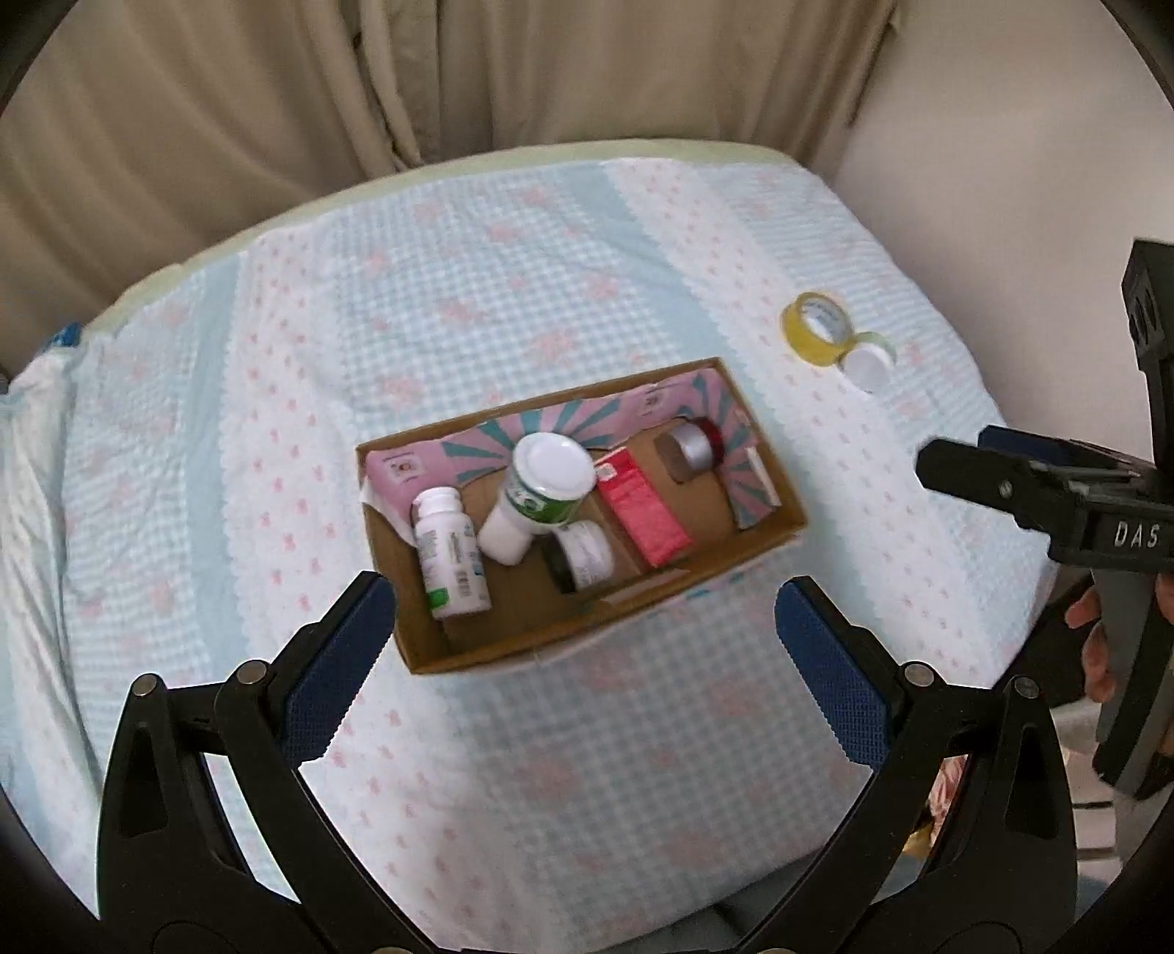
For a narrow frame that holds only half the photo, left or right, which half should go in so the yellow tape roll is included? right
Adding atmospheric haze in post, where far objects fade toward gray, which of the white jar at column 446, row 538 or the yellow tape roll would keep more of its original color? the white jar
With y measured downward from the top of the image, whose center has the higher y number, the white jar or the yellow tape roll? the white jar
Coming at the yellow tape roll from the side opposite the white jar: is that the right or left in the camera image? right
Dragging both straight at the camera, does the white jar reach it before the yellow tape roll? yes
